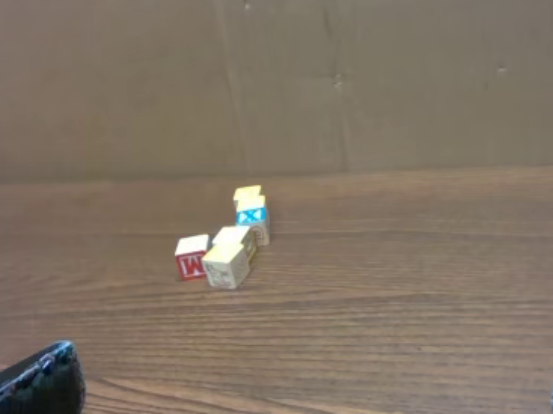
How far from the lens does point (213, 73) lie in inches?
25.61

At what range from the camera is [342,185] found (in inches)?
23.98

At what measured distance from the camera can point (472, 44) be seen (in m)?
0.52

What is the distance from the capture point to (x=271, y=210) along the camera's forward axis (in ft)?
1.92

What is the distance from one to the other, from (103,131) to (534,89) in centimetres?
60.8

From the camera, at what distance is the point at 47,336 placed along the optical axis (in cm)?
45.0

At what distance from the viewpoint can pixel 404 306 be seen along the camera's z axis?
15.18 inches

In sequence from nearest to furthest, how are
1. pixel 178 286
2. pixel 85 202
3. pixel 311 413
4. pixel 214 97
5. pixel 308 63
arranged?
pixel 311 413 < pixel 178 286 < pixel 308 63 < pixel 214 97 < pixel 85 202

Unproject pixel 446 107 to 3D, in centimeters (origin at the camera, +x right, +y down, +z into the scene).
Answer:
(20.1, -11.7, 55.9)

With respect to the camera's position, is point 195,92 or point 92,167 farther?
point 92,167

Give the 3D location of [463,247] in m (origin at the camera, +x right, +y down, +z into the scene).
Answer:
(0.173, 0.038, 0.440)

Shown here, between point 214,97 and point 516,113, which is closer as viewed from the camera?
point 516,113

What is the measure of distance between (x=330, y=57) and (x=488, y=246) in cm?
29.2

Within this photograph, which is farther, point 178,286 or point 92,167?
point 92,167

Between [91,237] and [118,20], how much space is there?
29.3 centimetres

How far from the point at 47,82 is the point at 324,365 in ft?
2.11

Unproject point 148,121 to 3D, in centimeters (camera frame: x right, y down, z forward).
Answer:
(-18.6, -12.6, 72.9)

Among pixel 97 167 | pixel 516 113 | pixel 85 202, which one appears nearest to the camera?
pixel 516 113

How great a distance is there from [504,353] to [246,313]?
0.20 metres

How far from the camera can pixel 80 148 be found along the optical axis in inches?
31.75

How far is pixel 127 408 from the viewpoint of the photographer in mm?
354

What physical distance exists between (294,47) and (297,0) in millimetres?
54

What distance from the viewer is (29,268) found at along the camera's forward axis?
57.4 centimetres
